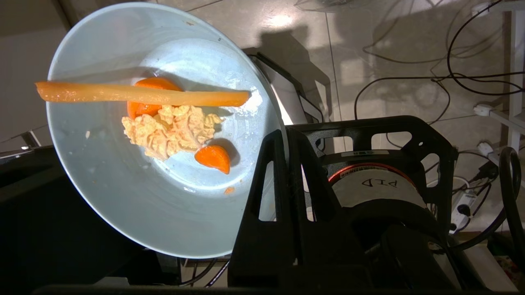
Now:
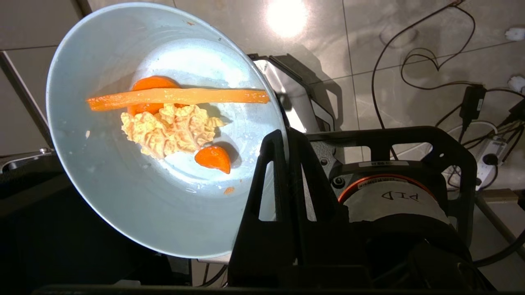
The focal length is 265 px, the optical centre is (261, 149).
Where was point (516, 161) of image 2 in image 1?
[486, 209]
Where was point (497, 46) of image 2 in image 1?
[467, 117]
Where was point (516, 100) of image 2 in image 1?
[483, 161]
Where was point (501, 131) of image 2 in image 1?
[472, 185]
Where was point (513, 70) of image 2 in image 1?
[480, 136]
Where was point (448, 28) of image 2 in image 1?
[426, 100]
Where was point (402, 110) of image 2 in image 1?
hidden
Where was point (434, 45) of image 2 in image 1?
[414, 113]
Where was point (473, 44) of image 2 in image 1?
[448, 114]
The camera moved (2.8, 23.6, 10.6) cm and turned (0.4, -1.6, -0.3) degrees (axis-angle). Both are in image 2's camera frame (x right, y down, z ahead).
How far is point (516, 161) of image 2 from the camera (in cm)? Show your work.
Same point in image 1: (486, 209)
Lens distortion: too large to triangulate
Estimated depth ≈ 101.5 cm
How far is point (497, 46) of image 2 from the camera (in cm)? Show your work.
Same point in image 1: (467, 117)
Lens distortion: too large to triangulate
Estimated depth ≈ 87.4 cm
